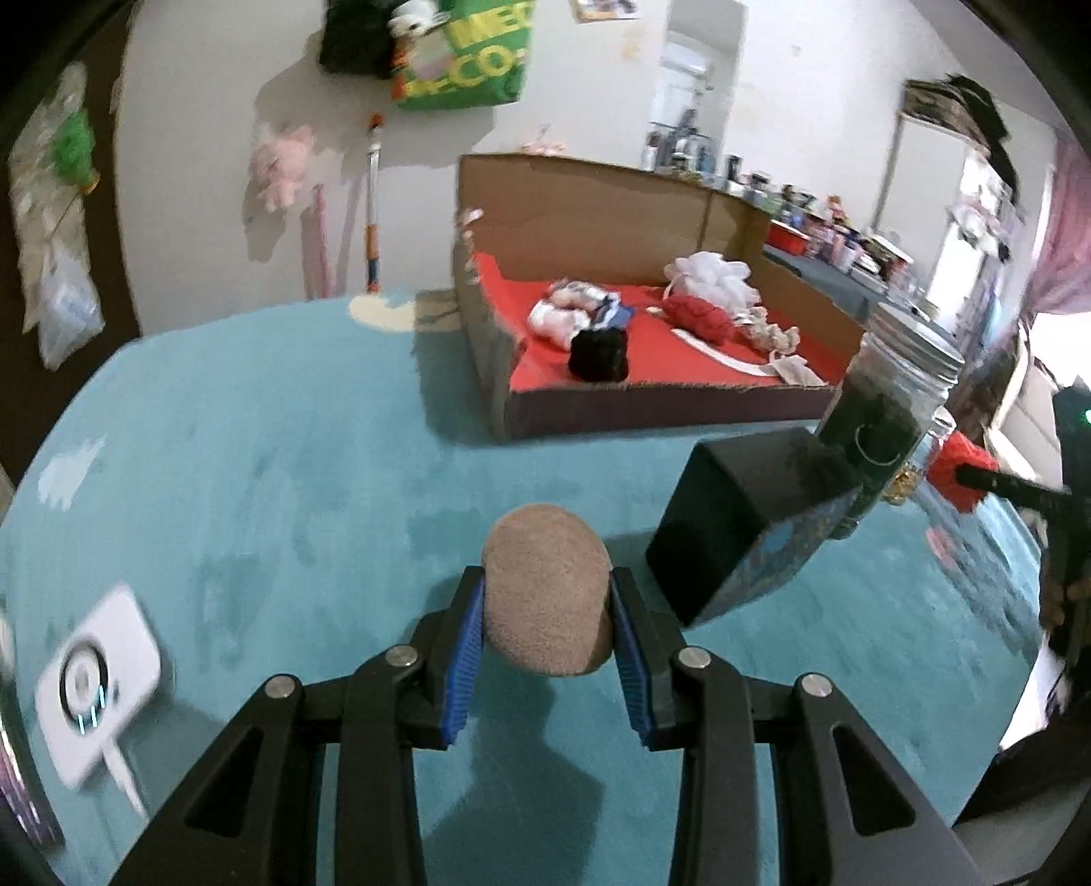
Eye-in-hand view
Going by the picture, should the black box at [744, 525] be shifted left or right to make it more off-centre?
right
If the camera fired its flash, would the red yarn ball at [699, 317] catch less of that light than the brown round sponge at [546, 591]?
yes
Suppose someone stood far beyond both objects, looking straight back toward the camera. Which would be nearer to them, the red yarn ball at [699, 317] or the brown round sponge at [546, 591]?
the red yarn ball
